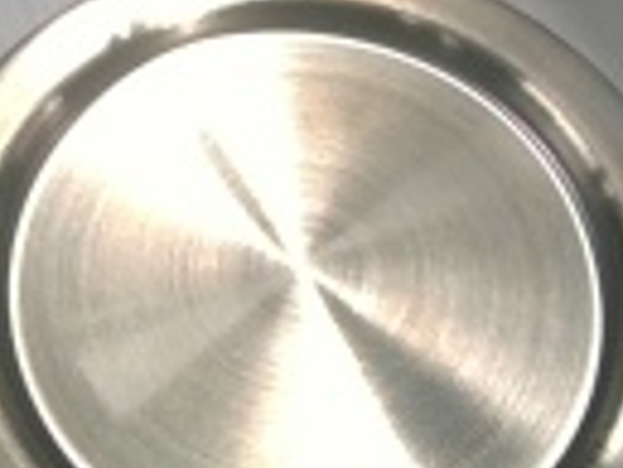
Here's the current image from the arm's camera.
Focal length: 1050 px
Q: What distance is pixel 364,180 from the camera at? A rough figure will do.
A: The distance from the camera to pixel 364,180 is 9 centimeters.
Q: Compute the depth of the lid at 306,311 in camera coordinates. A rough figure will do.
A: The distance between the camera and the lid at 306,311 comes out to 8 centimeters.
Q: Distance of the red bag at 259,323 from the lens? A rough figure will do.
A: The camera can't see the red bag from here.
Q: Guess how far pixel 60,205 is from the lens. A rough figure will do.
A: The depth at pixel 60,205 is 8 centimeters.
